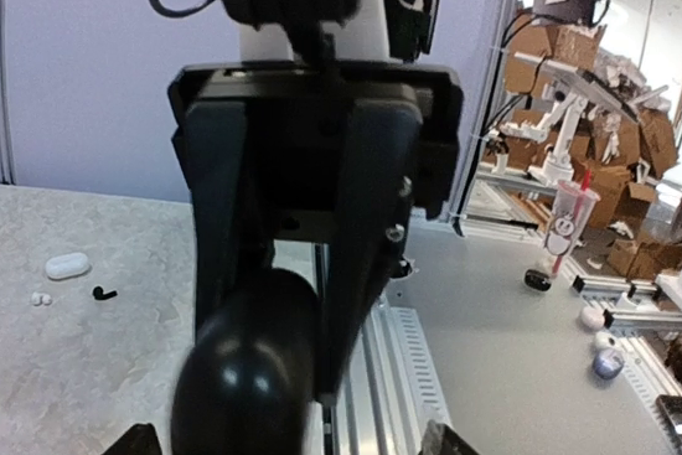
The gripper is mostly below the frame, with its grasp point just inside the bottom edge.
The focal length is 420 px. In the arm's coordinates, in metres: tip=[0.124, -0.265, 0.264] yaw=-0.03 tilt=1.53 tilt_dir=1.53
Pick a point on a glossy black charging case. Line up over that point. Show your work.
Glossy black charging case: pixel (241, 401)
Where the gripper would land: (289, 451)
Offset right in the picture: about -0.012 m
Offset up in the picture: about -0.016 m, after correcting for the viewing angle (in raw pixels, the point is above the landing spot)
Picture right, in the arm's axes = (cos(yaw), sin(yaw)) = (cos(-0.03), sin(-0.03)) = (1.000, -0.030)
Picture up, in the arm's axes = (-sin(yaw), cos(yaw)) = (0.030, 1.000)
Move = offset right * picture right + offset up * picture up = -0.012 * (1.000, -0.030) + (-0.016) * (0.030, 1.000) = (-0.012, -0.016) m
New position = tip + move = (0.124, -0.265) + (-0.012, -0.016) = (0.112, -0.281) m
Distance to move = sqrt((-0.012)^2 + (-0.016)^2) = 0.02000 m
Lined up to begin with (within 0.02 m)? 0.02000 >= 0.02, so no
